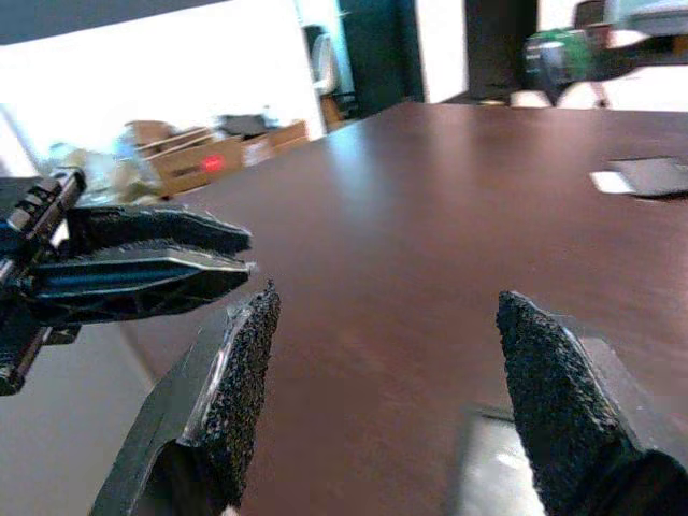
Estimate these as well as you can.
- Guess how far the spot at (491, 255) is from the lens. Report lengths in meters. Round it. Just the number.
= 0.35
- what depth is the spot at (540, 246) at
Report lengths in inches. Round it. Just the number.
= 14
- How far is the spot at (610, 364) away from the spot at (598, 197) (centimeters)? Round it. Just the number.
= 37
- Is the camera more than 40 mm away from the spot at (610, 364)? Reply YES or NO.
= YES
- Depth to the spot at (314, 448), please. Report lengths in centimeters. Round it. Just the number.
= 22
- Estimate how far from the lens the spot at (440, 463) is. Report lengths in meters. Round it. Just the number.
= 0.20
